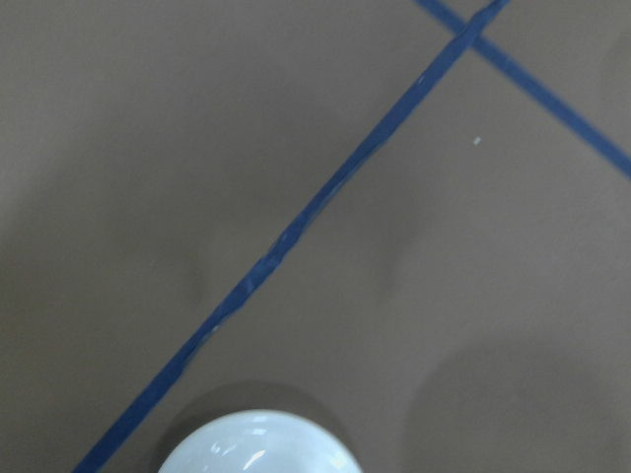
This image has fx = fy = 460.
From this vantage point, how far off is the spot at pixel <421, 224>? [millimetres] 236 millimetres
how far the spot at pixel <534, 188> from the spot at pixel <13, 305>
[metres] 0.27 metres
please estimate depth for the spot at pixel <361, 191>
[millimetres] 236 millimetres
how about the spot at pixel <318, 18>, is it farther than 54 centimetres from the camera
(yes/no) no
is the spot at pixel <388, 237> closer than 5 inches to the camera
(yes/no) no
